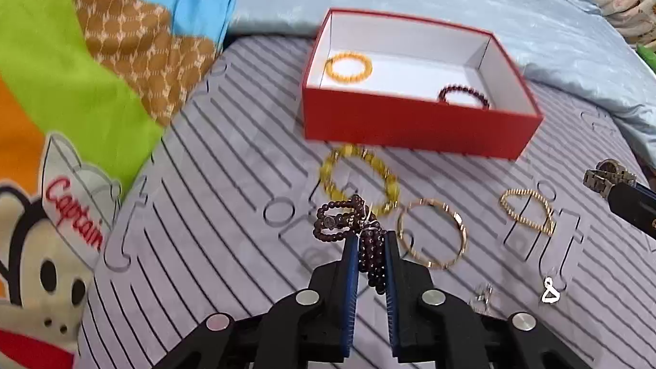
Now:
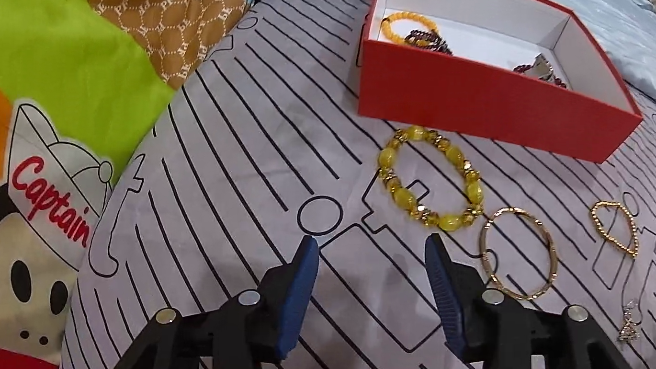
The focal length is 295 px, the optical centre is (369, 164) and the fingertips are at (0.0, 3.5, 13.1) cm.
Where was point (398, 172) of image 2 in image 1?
[334, 179]
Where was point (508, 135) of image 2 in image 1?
[425, 145]
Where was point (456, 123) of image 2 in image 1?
[381, 139]
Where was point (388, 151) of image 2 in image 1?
[327, 165]
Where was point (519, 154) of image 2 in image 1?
[434, 159]
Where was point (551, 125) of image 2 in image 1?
[463, 135]
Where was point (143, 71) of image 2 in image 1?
[137, 111]
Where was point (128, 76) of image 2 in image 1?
[126, 115]
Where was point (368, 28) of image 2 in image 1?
[306, 77]
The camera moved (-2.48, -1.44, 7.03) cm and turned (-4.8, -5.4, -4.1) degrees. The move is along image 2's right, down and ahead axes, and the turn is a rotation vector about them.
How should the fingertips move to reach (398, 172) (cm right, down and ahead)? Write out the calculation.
Same point in image 1: (334, 179)
Lens distortion: small
Without the rotation = (334, 179) rotated by (4.8, 5.4, 4.1) degrees = (362, 153)
Parallax in x = 362 − 398 = -36 px
Pixels from centre = 362 − 369 = -7 px
Depth = (focal length × move right − pixels from centre × move ahead) / parallax = (295 × (-2.48) − (-7) × 7.03) / (-36) = (-731.6 − (-49.21)) / (-36) = -682.39 / (-36) = 19.0 cm
Right of the camera = (x − centre x) × depth / focal length = (398 − 369) × 19.0 / 295 = 1.9 cm
Down from the camera = (y − centre y) × depth / focal length = (172 − 164) × 19.0 / 295 = 0.5 cm
Offset = (right, down, depth) − fingertips = (1.9, 0.5, 19.0) − (0.0, 3.5, 13.1) = (1.9, -3.0, 5.9) cm
Would the fingertips close on that exact spot? no
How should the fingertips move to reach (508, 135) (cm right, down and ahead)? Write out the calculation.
Same point in image 1: (425, 145)
Lens distortion: too large to triangulate
Depth by eye ≈ 20.4 cm
Right of the camera ≈ 10.4 cm
Down from the camera ≈ -2.2 cm
Offset = (right, down, depth) − fingertips = (10.4, -2.2, 20.4) − (0.0, 3.5, 13.1) = (10.4, -5.7, 7.3) cm
Would the fingertips close on that exact spot? no
